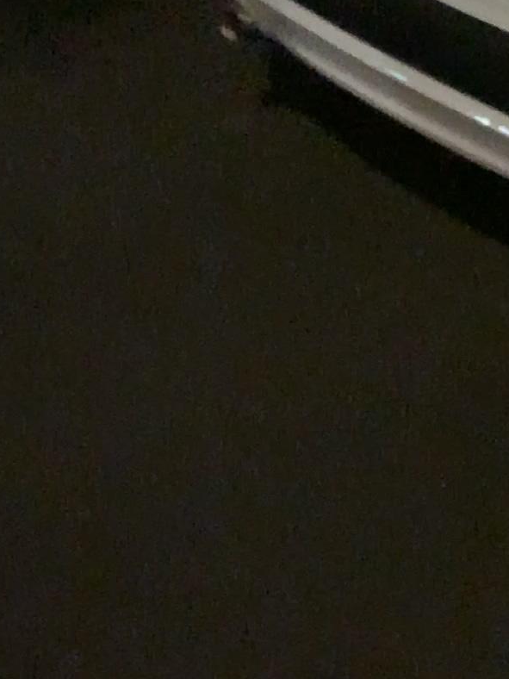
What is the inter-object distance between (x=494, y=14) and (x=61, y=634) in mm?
1239

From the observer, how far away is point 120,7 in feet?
12.2

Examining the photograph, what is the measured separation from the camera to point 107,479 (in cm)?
207

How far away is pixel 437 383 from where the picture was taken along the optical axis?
7.72 feet

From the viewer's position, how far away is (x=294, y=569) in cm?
194

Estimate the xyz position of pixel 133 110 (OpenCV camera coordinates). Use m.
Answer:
(-0.28, -0.52, 3.16)

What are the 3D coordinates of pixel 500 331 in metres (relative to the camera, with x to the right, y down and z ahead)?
(0.45, -0.01, 2.51)

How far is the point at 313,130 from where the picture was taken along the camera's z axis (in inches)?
125

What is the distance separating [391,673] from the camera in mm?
1787

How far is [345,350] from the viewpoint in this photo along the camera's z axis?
241 centimetres

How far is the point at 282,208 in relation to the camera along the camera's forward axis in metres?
2.83

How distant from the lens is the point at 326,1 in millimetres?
2672

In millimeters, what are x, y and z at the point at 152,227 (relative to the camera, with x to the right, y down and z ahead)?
(-198, -218, 2711)
